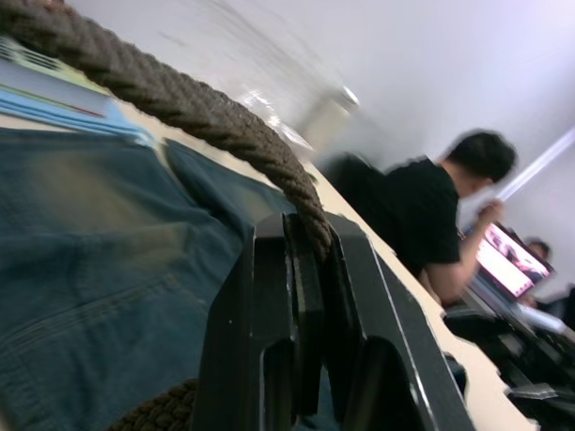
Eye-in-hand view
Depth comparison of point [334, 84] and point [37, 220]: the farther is point [334, 84].
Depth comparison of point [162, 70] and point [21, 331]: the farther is point [21, 331].
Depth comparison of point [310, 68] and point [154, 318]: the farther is point [310, 68].
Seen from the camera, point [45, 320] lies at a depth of 20.8 cm.
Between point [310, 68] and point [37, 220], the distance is 68.4 cm.
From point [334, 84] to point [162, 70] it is 87.4 cm.
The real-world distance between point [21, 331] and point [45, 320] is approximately 1.4 cm.
